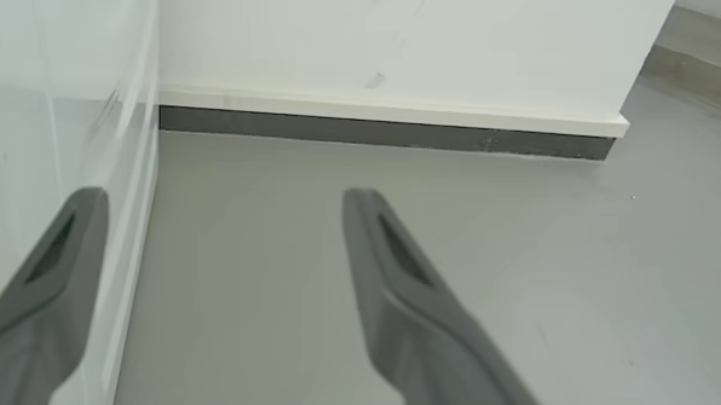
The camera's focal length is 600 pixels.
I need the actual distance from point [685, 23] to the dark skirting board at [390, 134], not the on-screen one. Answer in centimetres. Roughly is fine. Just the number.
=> 84
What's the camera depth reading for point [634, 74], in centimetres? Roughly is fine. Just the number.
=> 93
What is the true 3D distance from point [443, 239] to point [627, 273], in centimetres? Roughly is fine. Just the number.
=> 23
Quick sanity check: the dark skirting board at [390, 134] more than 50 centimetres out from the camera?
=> Yes.
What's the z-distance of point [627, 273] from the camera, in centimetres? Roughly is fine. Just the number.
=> 84
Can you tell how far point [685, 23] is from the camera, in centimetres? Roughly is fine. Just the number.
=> 142
